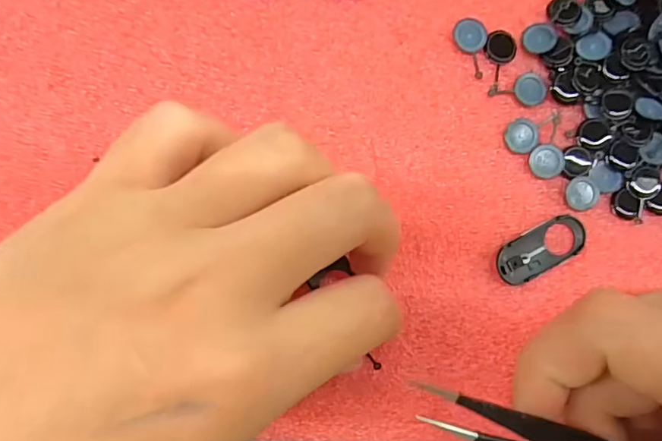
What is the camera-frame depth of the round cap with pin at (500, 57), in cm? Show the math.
Opposite edges: (505, 31), (488, 95)
Physical span across the line of sight ~ 2.1 cm
Span in pixels = sqrt((505 - 488)**2 + (95 - 31)**2) = 66 px
Focal length ~ 490 px
Depth = focal length * physical span / span in pixels = 490 * 2.1 / 66 = 15.6 cm
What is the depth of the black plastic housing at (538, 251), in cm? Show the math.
Opposite edges: (497, 273), (583, 226)
Physical span across the line of sight ~ 3.1 cm
Span in pixels = sqrt((583 - 497)**2 + (273 - 226)**2) = 98 px
Depth = focal length * physical span / span in pixels = 490 * 3.1 / 98 = 15.5 cm
